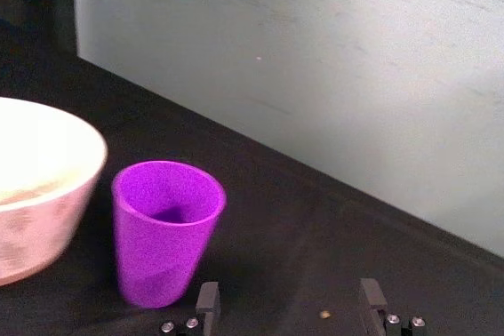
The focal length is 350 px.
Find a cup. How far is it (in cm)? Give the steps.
Position in the image: (170, 203)
Edges: (167, 161), (173, 301)
Apparent span = sqrt((173 - 167)^2 + (301 - 161)^2) = 140 px
Real span ≈ 9.3 cm
Depth = focal length * real span / apparent span = 350 * 9.3 / 140 = 23.3 cm
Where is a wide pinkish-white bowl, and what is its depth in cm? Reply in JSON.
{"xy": [44, 156], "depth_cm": 26.7}
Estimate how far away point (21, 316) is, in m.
0.21
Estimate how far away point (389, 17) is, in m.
0.64
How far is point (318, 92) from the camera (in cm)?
73.9
